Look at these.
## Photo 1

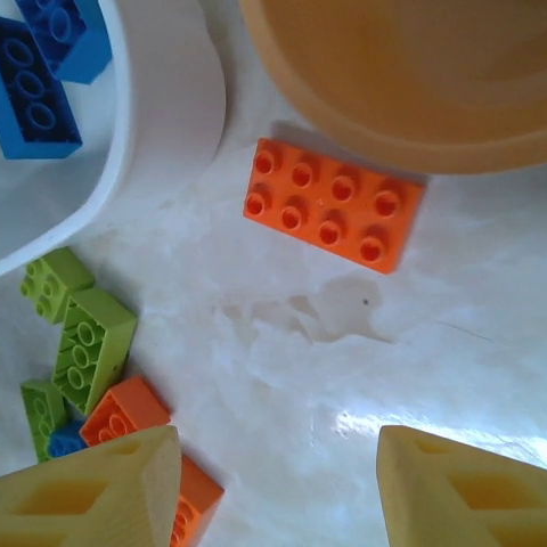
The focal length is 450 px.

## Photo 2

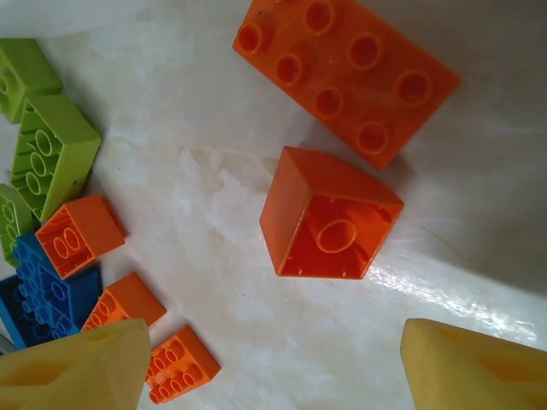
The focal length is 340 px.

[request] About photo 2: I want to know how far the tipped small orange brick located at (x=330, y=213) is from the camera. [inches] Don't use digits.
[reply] Four inches.
